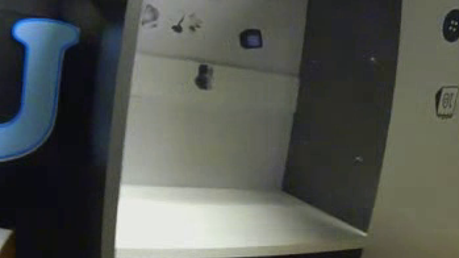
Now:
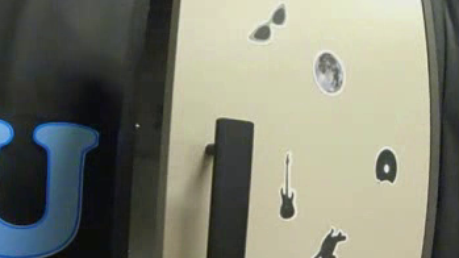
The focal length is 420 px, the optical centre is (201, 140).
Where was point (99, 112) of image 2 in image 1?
[82, 9]
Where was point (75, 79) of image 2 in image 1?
out of view
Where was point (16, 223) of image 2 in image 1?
out of view
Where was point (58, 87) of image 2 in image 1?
out of view
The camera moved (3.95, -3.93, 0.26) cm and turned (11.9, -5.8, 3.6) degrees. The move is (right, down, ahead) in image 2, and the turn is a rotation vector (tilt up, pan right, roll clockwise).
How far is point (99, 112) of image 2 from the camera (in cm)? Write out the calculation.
Same point in image 1: (82, 9)
Lens distortion: too large to triangulate
Depth by eye ≈ 86.4 cm
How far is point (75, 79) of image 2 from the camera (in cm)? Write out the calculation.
Same point in image 1: out of view, so can't triangulate
Depth by eye ≈ 84.2 cm
